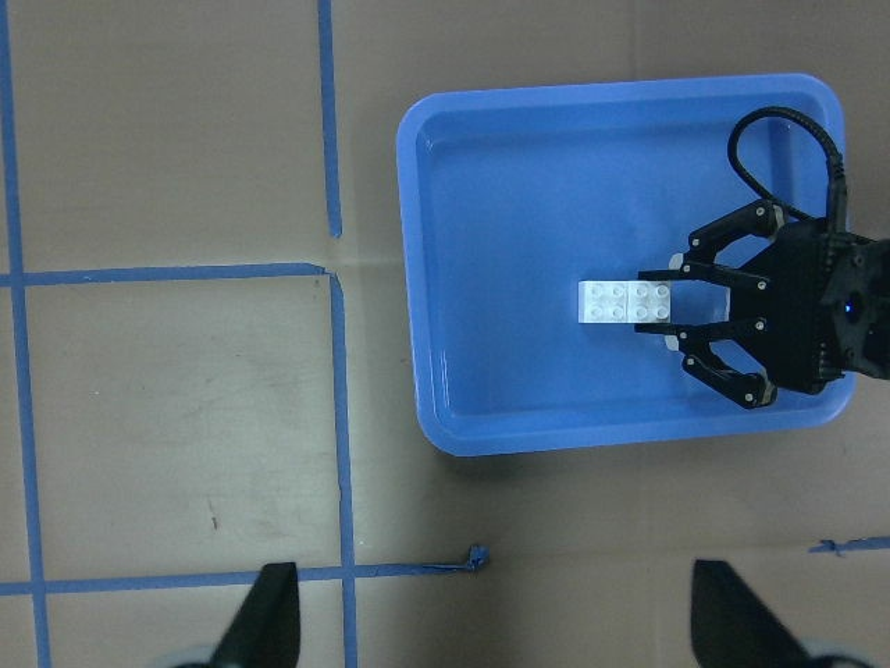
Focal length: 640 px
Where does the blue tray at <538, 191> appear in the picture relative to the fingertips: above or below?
above

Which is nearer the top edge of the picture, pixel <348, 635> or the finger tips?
the finger tips

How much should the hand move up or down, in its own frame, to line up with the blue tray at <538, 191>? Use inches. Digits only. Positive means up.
5.2

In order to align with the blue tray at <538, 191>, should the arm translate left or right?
right

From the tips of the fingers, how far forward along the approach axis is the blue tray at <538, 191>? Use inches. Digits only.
14.1

